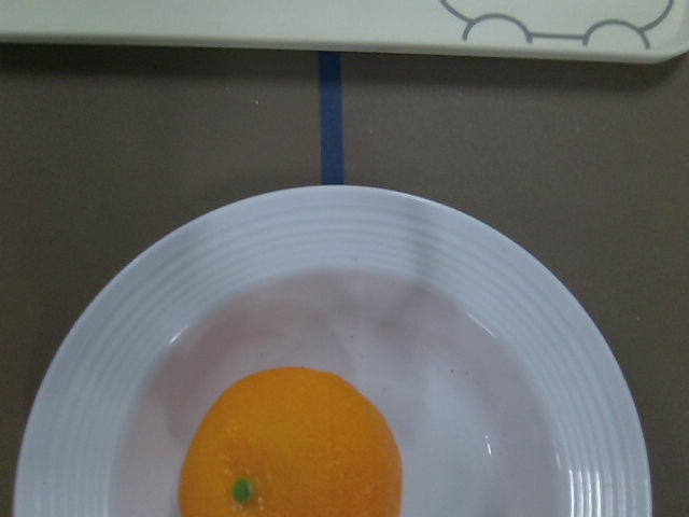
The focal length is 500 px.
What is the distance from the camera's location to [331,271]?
197 millimetres

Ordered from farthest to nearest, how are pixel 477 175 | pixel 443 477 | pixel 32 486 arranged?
1. pixel 477 175
2. pixel 443 477
3. pixel 32 486

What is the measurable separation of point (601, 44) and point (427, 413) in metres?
0.183

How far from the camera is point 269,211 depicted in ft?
0.627

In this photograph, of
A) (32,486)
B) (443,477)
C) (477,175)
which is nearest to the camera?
(32,486)

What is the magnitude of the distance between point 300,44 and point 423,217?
3.92 inches

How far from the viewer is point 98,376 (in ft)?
0.590

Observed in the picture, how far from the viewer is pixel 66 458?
176mm

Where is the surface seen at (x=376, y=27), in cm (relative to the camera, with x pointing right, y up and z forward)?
(1.4, 10.5, 22.6)

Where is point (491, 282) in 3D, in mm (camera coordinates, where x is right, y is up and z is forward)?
(57, -8, 192)

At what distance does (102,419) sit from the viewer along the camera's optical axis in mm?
180

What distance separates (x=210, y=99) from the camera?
221 millimetres

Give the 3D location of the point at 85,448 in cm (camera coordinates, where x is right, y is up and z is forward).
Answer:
(-9.2, -6.7, 17.8)

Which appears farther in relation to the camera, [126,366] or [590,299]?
[590,299]

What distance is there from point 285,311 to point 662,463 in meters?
0.175

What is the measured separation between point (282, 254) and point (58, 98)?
126 millimetres

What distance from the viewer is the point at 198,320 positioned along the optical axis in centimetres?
19.0

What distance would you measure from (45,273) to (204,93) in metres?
0.103

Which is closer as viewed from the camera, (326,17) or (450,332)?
(450,332)

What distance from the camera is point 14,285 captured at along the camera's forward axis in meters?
0.210

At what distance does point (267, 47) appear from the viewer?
0.225 m

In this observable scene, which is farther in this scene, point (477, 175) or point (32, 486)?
point (477, 175)

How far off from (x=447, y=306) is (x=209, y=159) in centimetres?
11.9
